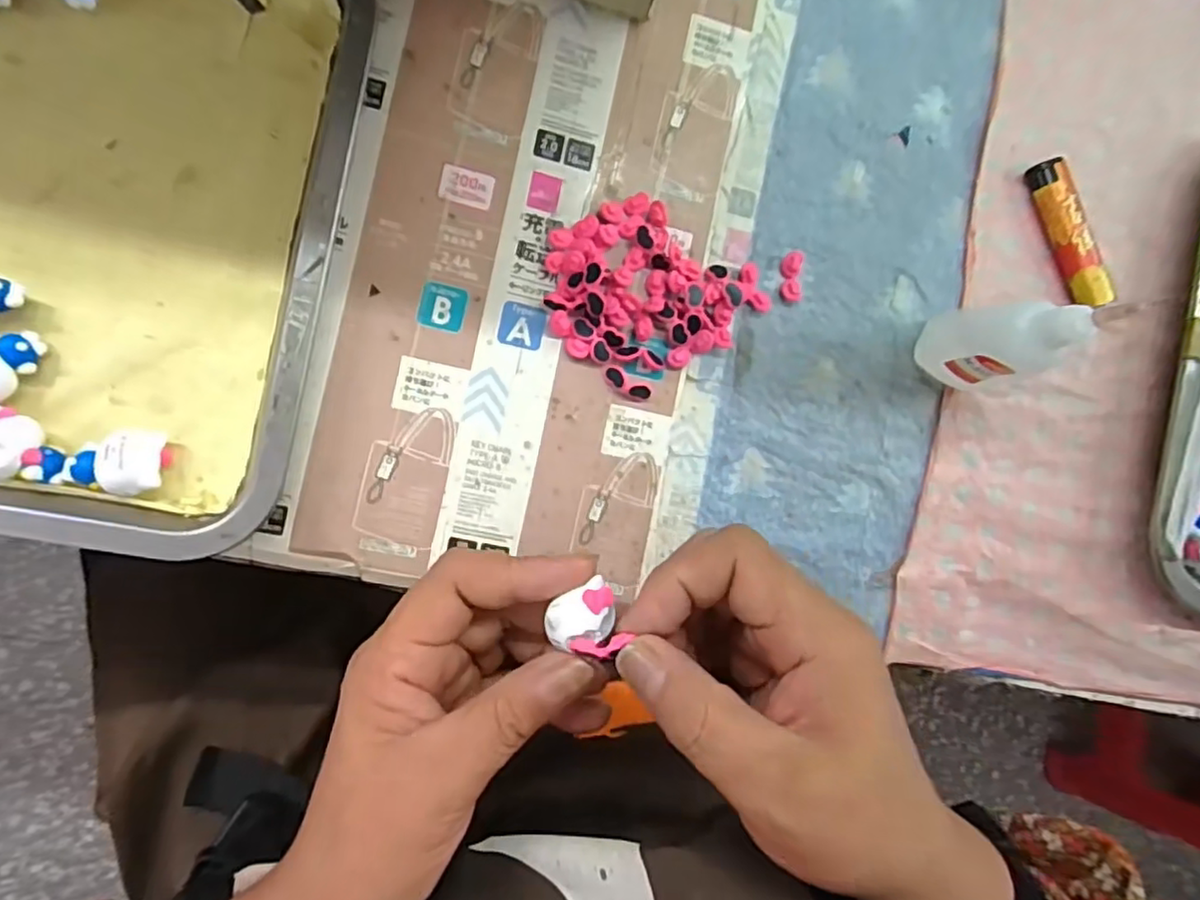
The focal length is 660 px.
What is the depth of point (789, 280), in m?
0.317
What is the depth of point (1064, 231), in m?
0.333
